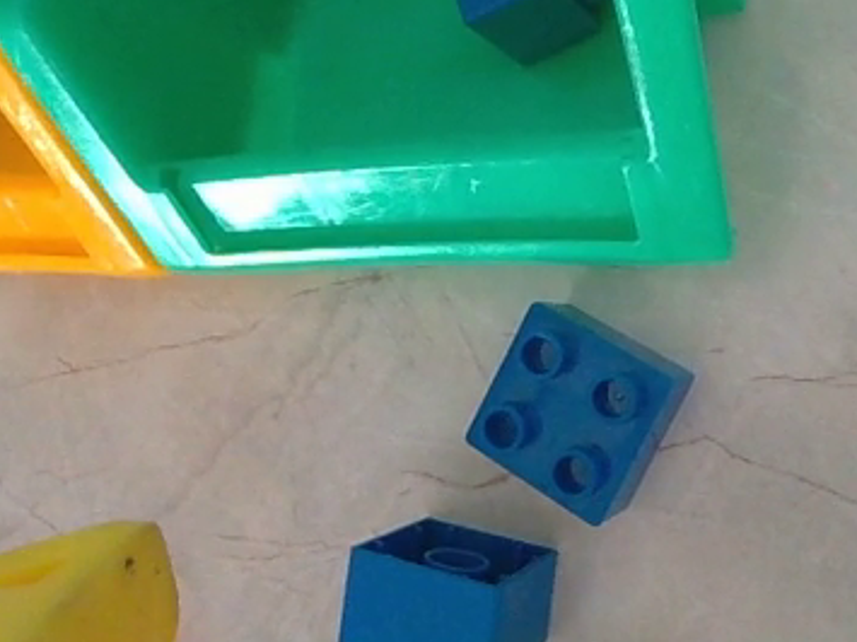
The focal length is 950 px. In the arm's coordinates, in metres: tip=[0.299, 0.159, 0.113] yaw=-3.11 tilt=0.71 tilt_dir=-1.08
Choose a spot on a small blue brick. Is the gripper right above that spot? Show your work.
Small blue brick: pixel (573, 418)
Spot straight below the gripper: (721, 467)
Gap right in the picture ≈ -0.025 m
Gap up in the picture ≈ 0.010 m
Picture right, in the arm's axes = (cos(yaw), sin(yaw)) = (cos(-3.11), sin(-3.11)) = (-1.000, -0.032)
Picture up, in the arm's axes = (-sin(yaw), cos(yaw)) = (0.032, -1.000)
Move = gap right × picture right + gap up × picture up = -0.025 × (-1.000, -0.032) + 0.010 × (0.032, -1.000) = (0.025, -0.009) m
Target = tip + move = (0.299, 0.159) + (0.025, -0.009) = (0.324, 0.150) m
Distance to move = √(0.025² + (-0.009)²) = 0.027 m
Lined up (within 0.02 m)? 0.027 ≥ 0.02, so no
